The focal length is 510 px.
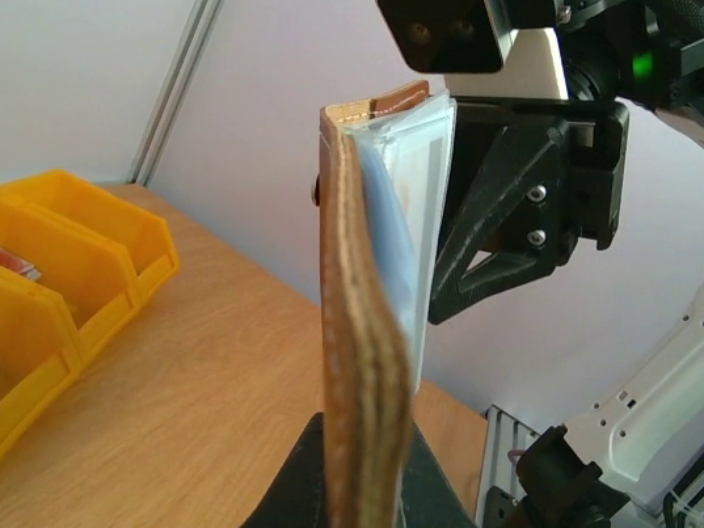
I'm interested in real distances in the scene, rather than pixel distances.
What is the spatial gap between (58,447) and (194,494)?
110mm

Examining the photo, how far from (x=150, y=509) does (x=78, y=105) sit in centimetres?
59.0

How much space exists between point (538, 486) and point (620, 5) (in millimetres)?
402

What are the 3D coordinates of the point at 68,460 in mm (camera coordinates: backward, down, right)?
(-385, 147, -212)

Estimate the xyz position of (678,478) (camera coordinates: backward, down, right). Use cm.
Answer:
(-73.6, 31.3, 47.5)

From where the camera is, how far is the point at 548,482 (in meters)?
0.46

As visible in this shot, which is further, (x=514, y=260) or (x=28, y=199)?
(x=28, y=199)

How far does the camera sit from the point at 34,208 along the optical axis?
0.51 m

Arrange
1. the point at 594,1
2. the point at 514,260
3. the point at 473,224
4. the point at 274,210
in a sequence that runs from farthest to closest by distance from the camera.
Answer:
the point at 274,210
the point at 594,1
the point at 514,260
the point at 473,224

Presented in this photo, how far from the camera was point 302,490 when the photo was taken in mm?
65

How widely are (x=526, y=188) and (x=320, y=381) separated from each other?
1.628 ft

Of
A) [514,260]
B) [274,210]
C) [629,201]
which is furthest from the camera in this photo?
[274,210]

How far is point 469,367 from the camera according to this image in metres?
0.81

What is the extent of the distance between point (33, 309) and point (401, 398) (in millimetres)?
412

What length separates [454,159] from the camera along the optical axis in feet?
0.72

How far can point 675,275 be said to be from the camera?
2.255 ft

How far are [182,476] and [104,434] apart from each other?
73 millimetres

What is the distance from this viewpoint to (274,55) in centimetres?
80.8

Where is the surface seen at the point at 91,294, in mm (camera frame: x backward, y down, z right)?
(-527, 31, -268)

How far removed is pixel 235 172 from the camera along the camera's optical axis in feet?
2.84

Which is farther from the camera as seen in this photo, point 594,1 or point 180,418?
point 180,418

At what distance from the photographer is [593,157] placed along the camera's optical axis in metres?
0.20
